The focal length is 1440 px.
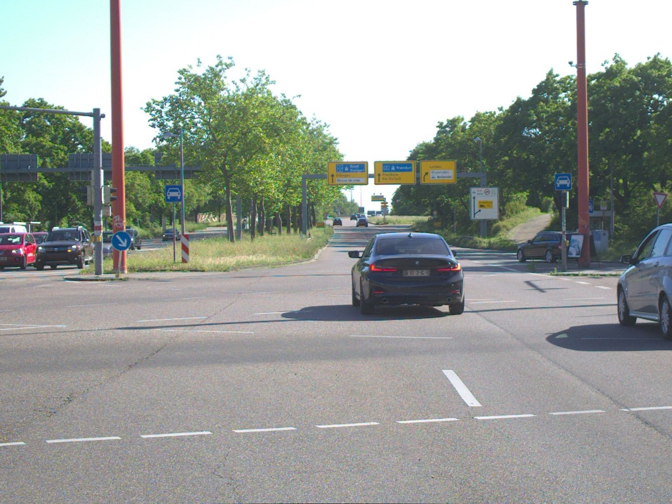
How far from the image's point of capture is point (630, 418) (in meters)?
11.9

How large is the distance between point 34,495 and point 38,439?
230 cm

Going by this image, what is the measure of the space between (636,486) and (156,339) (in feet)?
37.7

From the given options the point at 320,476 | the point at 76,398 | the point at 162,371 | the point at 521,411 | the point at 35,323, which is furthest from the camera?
the point at 35,323

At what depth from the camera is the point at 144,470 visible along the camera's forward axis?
9.42m

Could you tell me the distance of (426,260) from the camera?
24.0 meters

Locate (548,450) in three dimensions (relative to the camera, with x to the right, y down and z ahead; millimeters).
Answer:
(1509, 1399, 10215)

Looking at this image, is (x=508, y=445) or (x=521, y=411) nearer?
(x=508, y=445)

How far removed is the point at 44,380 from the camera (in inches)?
571

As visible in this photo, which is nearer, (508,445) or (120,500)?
(120,500)

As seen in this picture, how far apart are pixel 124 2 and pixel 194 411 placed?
3731cm

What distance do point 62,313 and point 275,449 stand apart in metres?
15.6

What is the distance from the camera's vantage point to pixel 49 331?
70.0 feet

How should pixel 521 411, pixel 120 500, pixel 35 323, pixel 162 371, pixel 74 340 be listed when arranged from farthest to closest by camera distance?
pixel 35 323 > pixel 74 340 > pixel 162 371 > pixel 521 411 > pixel 120 500

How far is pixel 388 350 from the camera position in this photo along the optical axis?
18161mm

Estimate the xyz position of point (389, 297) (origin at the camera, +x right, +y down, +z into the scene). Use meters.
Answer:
(0.89, 0.77, 24.25)

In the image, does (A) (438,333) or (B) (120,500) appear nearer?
(B) (120,500)

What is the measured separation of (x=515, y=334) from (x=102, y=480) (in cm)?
1239

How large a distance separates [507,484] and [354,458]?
1.39 m

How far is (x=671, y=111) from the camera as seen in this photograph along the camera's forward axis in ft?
237

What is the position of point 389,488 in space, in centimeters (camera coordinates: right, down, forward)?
(32, 142, 870)

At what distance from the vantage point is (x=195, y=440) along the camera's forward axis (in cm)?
1057

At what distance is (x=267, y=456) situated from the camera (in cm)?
996
